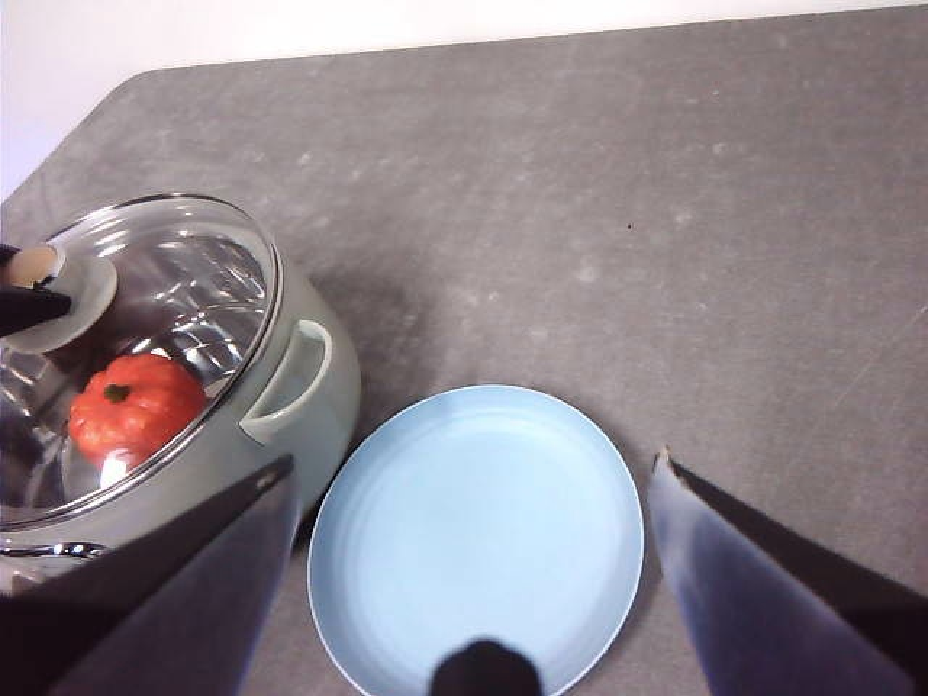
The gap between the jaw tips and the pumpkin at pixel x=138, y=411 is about 331 mm.
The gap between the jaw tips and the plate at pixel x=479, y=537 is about 280 mm.
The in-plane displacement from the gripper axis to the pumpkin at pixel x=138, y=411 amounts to 202 mm left and 107 mm down.
